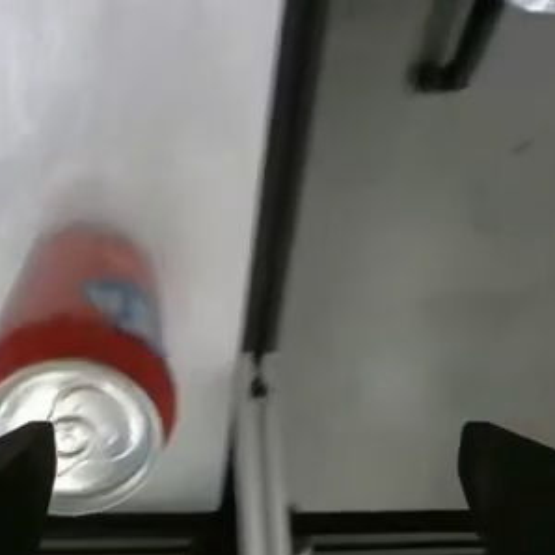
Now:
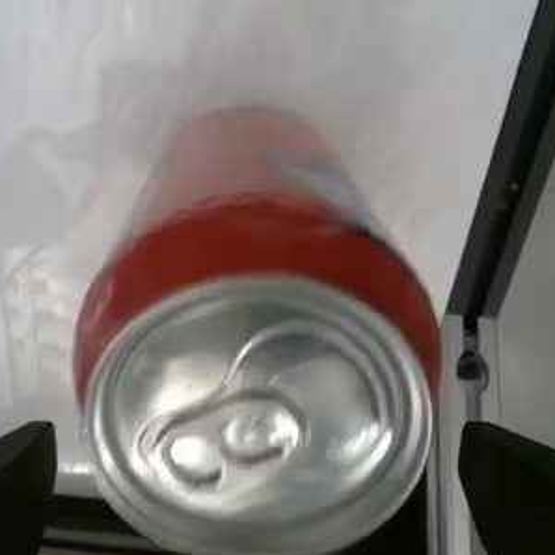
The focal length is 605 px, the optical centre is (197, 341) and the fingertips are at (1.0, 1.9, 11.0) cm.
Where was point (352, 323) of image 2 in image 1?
[119, 385]
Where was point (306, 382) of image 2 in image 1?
[94, 414]
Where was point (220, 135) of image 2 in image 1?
[58, 258]
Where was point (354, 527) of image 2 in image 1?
[124, 493]
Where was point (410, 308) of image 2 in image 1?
[153, 377]
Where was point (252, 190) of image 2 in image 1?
[67, 310]
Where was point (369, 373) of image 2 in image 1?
[126, 410]
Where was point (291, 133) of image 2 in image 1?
[102, 260]
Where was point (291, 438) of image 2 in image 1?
[87, 442]
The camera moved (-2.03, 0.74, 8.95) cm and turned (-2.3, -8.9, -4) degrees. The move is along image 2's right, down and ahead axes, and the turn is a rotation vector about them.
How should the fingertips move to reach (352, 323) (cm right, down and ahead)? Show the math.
Same point in image 1: (119, 385)
Lens distortion: small
Corrected for the turn = (119, 385) rotated by (2.3, 8.9, 4) degrees = (211, 358)
Shift in x = 211 − 352 = -141 px
Pixels from centre = 211 − 197 = 14 px
Depth = (focal length × move right − pixels from centre × move ahead) / shift = (605 × (-2.03) − 14 × 8.95) / (-141) = (-1228.15 − 125.3) / (-141) = -1353.45 / (-141) = 9.6 cm
Right of the camera = (x − centre x) × depth / focal length = (352 − 197) × 9.6 / 605 = 2.5 cm
Down from the camera = (y − centre y) × depth / focal length = (323 − 341) × 9.6 / 605 = -0.3 cm
Offset = (right, down, depth) − fingertips = (2.5, -0.3, 9.6) − (1.0, 1.9, 11.0) = (1.5, -2.2, -1.4) cm
Would the fingertips close on that exact spot? no
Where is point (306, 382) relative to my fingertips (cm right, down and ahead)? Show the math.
Same point in image 1: (94, 414)
Lens distortion: small
Corrected for the turn = (94, 414) rotated by (2.3, 8.9, 4) degrees = (185, 385)
Shift in x = 185 − 306 = -121 px
Pixels from centre = 185 − 197 = -12 px
Depth = (focal length × move right − pixels from centre × move ahead) / shift = (605 × (-2.03) − (-12) × 8.95) / (-121) = (-1228.15 − (-107.4)) / (-121) = -1120.75 / (-121) = 9.3 cm
Right of the camera = (x − centre x) × depth / focal length = (306 − 197) × 9.3 / 605 = 1.7 cm
Down from the camera = (y − centre y) × depth / focal length = (382 − 341) × 9.3 / 605 = 0.6 cm
Offset = (right, down, depth) − fingertips = (1.7, 0.6, 9.3) − (1.0, 1.9, 11.0) = (0.7, -1.3, -1.7) cm
Would the fingertips close on that exact spot? maybe
